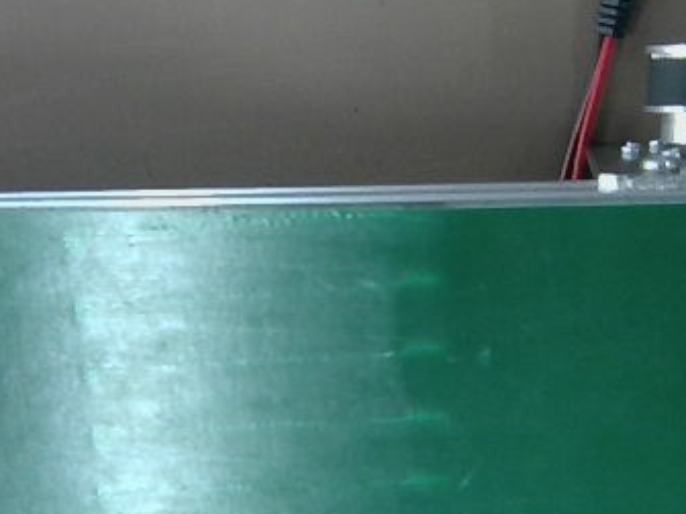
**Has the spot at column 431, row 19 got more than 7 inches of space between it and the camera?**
yes

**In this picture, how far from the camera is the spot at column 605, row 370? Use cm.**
approx. 18.8 centimetres

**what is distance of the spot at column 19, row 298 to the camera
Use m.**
approx. 0.210 metres

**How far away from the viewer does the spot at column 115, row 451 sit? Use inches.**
approx. 8.4 inches

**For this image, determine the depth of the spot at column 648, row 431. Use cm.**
approx. 18.8 centimetres

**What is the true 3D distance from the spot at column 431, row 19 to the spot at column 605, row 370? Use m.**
approx. 0.109 metres

